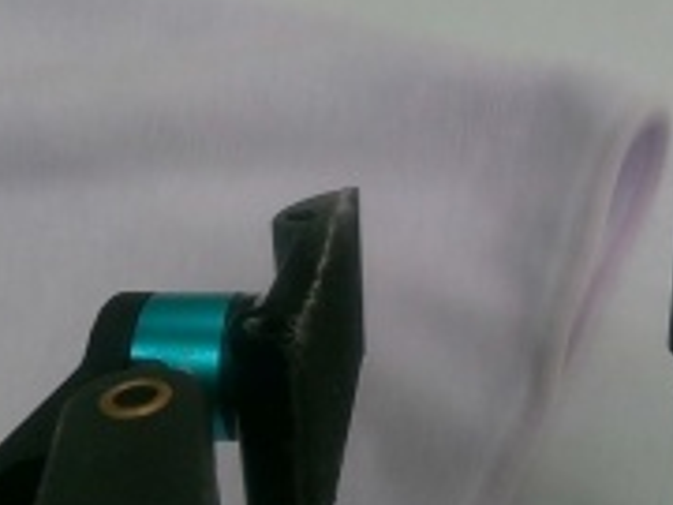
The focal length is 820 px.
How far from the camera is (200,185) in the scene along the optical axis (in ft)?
0.618

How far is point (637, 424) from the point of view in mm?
140

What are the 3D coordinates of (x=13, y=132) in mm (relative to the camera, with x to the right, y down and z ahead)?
(-78, -29, 208)

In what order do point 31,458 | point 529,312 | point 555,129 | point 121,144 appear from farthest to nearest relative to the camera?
point 121,144
point 555,129
point 529,312
point 31,458

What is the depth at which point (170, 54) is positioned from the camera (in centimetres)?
21.4

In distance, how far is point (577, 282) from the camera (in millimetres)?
157

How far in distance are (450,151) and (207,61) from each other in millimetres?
70

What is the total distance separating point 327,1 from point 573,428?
0.426 ft

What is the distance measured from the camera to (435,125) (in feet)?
0.608

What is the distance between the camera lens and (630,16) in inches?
7.58

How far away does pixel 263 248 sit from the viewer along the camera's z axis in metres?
0.175

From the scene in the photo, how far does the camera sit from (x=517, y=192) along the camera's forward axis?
0.171 m

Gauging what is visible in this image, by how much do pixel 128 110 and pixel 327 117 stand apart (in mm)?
50

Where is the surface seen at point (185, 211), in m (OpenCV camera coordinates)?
(-0.033, -0.009, 0.185)

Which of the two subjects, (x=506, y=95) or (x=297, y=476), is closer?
(x=297, y=476)

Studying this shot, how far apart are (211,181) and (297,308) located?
0.114m

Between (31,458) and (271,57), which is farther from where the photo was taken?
(271,57)

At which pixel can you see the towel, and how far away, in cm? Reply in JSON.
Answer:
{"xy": [207, 129], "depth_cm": 19.8}
